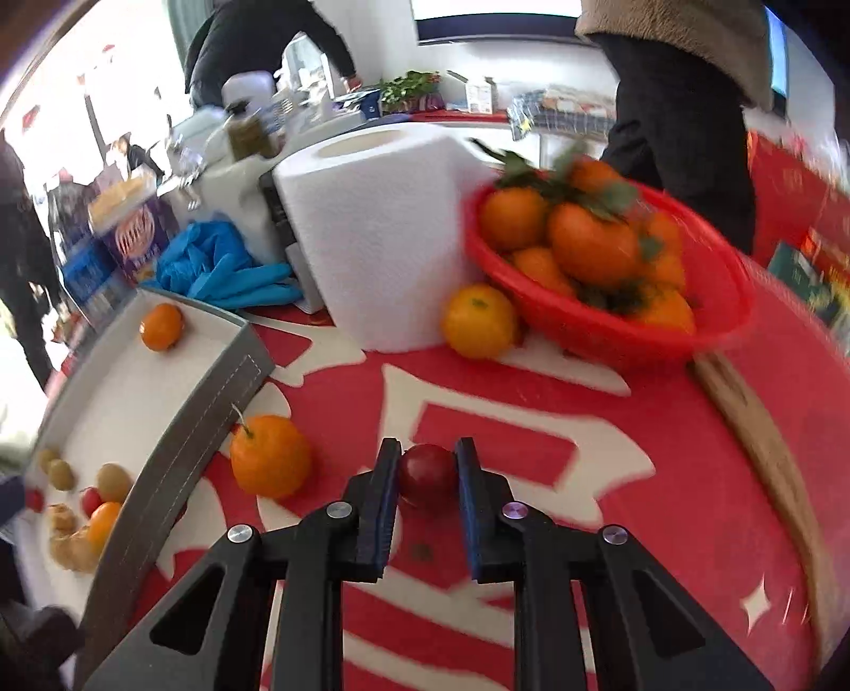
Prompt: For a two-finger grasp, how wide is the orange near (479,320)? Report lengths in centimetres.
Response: 3.4 centimetres, roughly.

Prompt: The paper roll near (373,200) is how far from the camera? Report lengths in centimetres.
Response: Close to 11.0 centimetres.

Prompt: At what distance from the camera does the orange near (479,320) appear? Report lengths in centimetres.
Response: The camera is 13.9 centimetres from the orange near (479,320).

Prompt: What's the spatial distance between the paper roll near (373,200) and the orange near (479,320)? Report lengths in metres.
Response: roughly 0.066 metres

